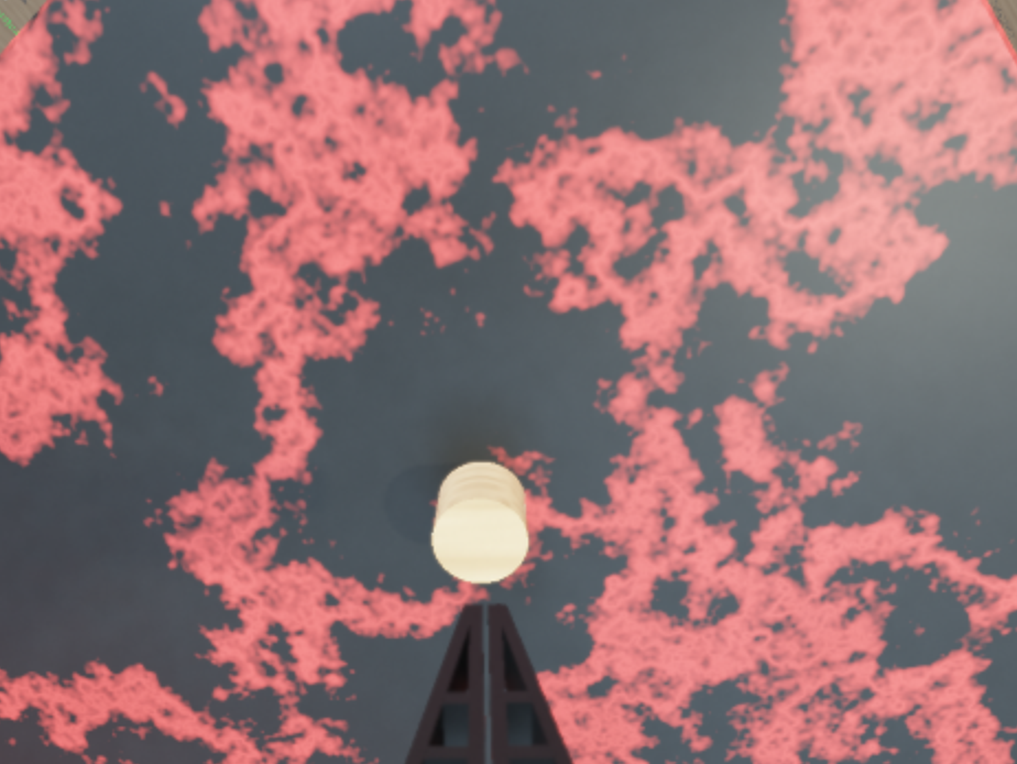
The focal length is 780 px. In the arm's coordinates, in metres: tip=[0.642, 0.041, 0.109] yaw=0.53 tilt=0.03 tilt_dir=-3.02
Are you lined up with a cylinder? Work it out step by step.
Cylinder: at (480, 522)
Where the gripper would land: (488, 514)
Offset right in the image: about -0.002 m
Offset up in the image: about -0.003 m
Image right, in the arm's axes = (cos(yaw), sin(yaw)) = (cos(0.53), sin(0.53)) = (0.863, 0.506)
Image up, in the arm's axes = (-sin(yaw), cos(yaw)) = (-0.506, 0.863)
Move = offset right * image right + offset up * image up = -0.002 * (0.863, 0.506) + (-0.003) * (-0.506, 0.863) = (0.000, -0.004) m
Goal = tip + move = (0.642, 0.041) + (0.000, -0.004) = (0.642, 0.037) m
Length of the move = sqrt(0.000^2 + (-0.004)^2) = 0.004 m
Lined up (within 0.02 m)? 0.004 < 0.02, so yes
